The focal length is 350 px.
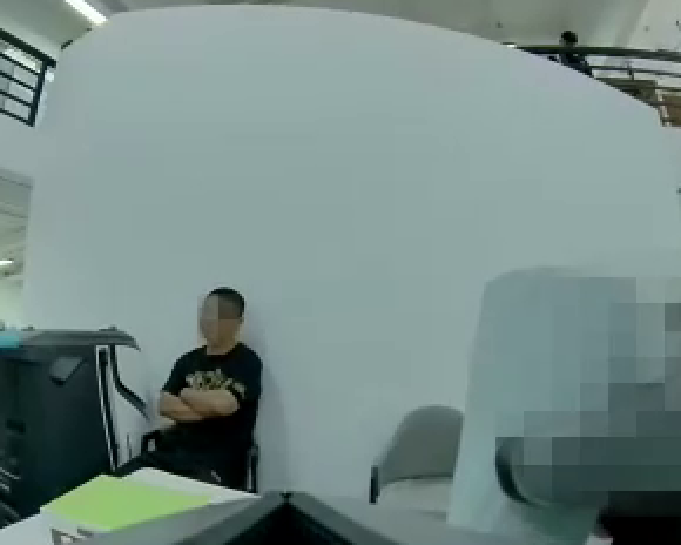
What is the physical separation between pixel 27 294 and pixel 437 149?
9.486 ft

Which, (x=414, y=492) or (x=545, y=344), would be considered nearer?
(x=545, y=344)

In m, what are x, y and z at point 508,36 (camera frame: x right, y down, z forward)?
(2.951, -4.038, 5.466)

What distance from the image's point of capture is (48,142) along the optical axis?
2.250m

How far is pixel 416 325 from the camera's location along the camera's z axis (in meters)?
1.403

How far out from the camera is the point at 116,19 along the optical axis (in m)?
2.273

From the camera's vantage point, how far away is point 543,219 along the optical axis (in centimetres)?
136.3

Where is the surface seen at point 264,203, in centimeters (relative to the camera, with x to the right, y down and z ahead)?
(-35.3, -33.3, 164.4)

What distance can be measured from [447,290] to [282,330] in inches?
27.90

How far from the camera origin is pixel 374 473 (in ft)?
3.588

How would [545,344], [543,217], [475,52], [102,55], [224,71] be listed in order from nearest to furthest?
[545,344], [543,217], [475,52], [224,71], [102,55]

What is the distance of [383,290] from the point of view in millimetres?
1455

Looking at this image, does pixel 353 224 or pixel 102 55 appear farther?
pixel 102 55

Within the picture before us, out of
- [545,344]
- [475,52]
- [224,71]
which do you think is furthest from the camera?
[224,71]

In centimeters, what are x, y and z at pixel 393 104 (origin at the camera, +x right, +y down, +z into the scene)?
(25.2, -76.3, 157.8)

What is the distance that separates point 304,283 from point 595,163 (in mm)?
1335

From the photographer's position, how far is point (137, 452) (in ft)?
4.379

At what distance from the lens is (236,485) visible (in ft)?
3.701

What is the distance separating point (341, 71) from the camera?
1.666m

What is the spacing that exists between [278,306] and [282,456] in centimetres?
68.2

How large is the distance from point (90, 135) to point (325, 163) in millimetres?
1812

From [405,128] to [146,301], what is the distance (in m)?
1.553
